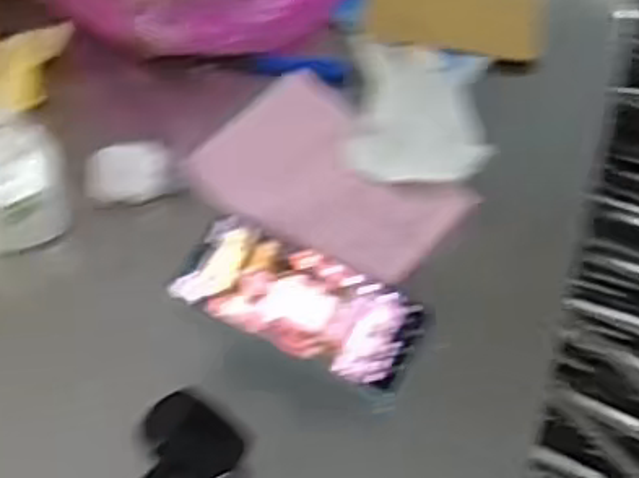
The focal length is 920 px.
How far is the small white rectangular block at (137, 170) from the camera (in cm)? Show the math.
Opposite edges: (85, 173), (177, 173)
Real span across the view ≈ 6.5 cm
Span in pixels = 177 - 85 = 92 px
Depth = focal length × real span / span in pixels = 920 × 6.5 / 92 = 65.0 cm
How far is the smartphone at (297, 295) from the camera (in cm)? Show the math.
Opposite edges: (194, 254), (411, 355)
Real span across the view ≈ 15.6 cm
Span in pixels = √((411 - 194)² + (355 - 254)²) = 239 px
Depth = focal length × real span / span in pixels = 920 × 15.6 / 239 = 60.1 cm
